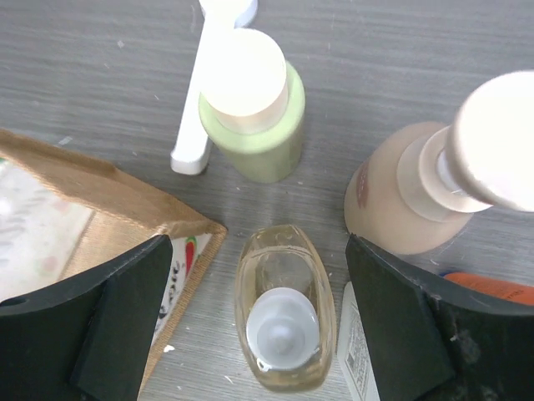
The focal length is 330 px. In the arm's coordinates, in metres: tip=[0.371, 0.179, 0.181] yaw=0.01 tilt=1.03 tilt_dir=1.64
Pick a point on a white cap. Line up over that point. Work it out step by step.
White cap: pixel (282, 323)
Going straight down, the gripper lands at: (261, 244)
Error right in the picture ≈ 0.012 m
Error up in the picture ≈ -0.032 m
Picture right, in the arm's axes = (cos(yaw), sin(yaw)) = (cos(0.01), sin(0.01)) = (1.000, 0.010)
Picture up, in the arm's axes = (-sin(yaw), cos(yaw)) = (-0.010, 1.000)
Move = error right × picture right + error up × picture up = 0.012 × (1.000, 0.010) + (-0.032) × (-0.010, 1.000) = (0.012, -0.032) m
New position = tip + move = (0.371, 0.179) + (0.012, -0.032) = (0.383, 0.147) m
Length of the move = √(0.012² + (-0.032)²) = 0.034 m
Lined up to begin with (within 0.02 m)? 0.034 ≥ 0.02, so no
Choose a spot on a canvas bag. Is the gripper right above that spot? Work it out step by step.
Canvas bag: pixel (132, 212)
Going straight down, the gripper lands at: (261, 244)
Error right in the picture ≈ -0.077 m
Error up in the picture ≈ 0.020 m
Picture right, in the arm's axes = (cos(yaw), sin(yaw)) = (cos(0.01), sin(0.01)) = (1.000, 0.010)
Picture up, in the arm's axes = (-sin(yaw), cos(yaw)) = (-0.010, 1.000)
Move = error right × picture right + error up × picture up = -0.077 × (1.000, 0.010) + 0.020 × (-0.010, 1.000) = (-0.077, 0.019) m
New position = tip + move = (0.371, 0.179) + (-0.077, 0.019) = (0.294, 0.198) m
Length of the move = √((-0.077)² + 0.019²) = 0.079 m
Lined up (within 0.02 m)? 0.079 ≥ 0.02, so no
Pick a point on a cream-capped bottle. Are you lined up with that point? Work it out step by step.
Cream-capped bottle: pixel (436, 173)
Going straight down, the gripper lands at: (261, 244)
Error right in the picture ≈ 0.078 m
Error up in the picture ≈ 0.029 m
Picture right, in the arm's axes = (cos(yaw), sin(yaw)) = (cos(0.01), sin(0.01)) = (1.000, 0.010)
Picture up, in the arm's axes = (-sin(yaw), cos(yaw)) = (-0.010, 1.000)
Move = error right × picture right + error up × picture up = 0.078 × (1.000, 0.010) + 0.029 × (-0.010, 1.000) = (0.078, 0.030) m
New position = tip + move = (0.371, 0.179) + (0.078, 0.030) = (0.449, 0.209) m
Length of the move = √(0.078² + 0.030²) = 0.084 m
Lined up (within 0.02 m)? 0.084 ≥ 0.02, so no
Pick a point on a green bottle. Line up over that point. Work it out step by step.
Green bottle: pixel (253, 98)
Going straight down, the gripper lands at: (261, 244)
Error right in the picture ≈ -0.003 m
Error up in the picture ≈ 0.074 m
Picture right, in the arm's axes = (cos(yaw), sin(yaw)) = (cos(0.01), sin(0.01)) = (1.000, 0.010)
Picture up, in the arm's axes = (-sin(yaw), cos(yaw)) = (-0.010, 1.000)
Move = error right × picture right + error up × picture up = -0.003 × (1.000, 0.010) + 0.074 × (-0.010, 1.000) = (-0.004, 0.074) m
New position = tip + move = (0.371, 0.179) + (-0.004, 0.074) = (0.367, 0.253) m
Length of the move = √((-0.004)² + 0.074²) = 0.074 m
Lined up to begin with (within 0.02 m)? 0.074 ≥ 0.02, so no
